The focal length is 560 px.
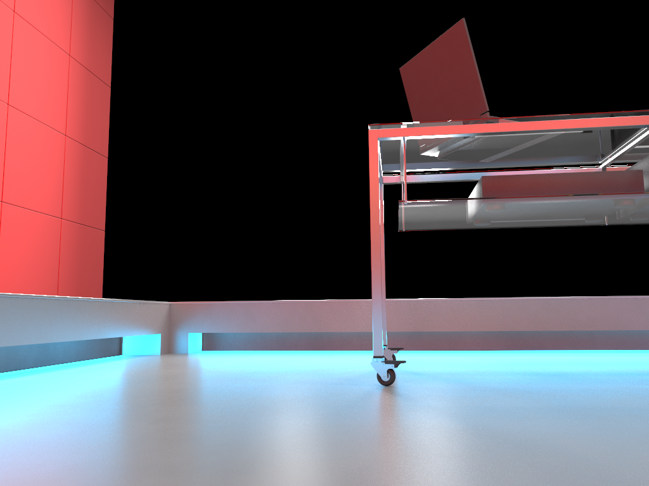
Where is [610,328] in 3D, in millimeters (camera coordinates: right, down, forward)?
(1282, 385, 2518)

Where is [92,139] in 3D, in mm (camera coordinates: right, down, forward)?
(-1494, -668, 3625)

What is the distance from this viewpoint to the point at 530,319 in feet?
8.42

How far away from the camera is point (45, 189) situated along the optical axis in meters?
3.12

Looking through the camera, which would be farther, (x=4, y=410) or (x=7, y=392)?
(x=7, y=392)

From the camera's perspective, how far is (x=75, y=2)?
137 inches

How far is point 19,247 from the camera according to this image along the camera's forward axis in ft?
9.49

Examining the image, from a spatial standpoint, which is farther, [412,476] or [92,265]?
[92,265]

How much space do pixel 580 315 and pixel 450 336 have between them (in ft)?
1.99

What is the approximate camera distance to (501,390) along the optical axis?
4.33 feet

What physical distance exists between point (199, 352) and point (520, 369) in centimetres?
160

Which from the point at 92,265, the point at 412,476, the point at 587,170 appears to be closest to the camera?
the point at 412,476

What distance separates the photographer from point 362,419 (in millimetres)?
972

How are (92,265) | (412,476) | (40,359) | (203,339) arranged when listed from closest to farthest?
(412,476)
(40,359)
(203,339)
(92,265)

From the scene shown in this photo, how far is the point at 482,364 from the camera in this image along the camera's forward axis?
2018mm

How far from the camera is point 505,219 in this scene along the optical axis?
1.77m

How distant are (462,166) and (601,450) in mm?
1321

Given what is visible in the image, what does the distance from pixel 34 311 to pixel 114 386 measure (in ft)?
1.58

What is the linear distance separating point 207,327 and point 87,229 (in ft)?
4.27

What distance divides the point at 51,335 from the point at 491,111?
110 inches

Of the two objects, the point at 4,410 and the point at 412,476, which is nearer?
the point at 412,476

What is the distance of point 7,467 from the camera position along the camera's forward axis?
68 cm

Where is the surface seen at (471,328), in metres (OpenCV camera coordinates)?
(0.68, 0.39, 2.60)
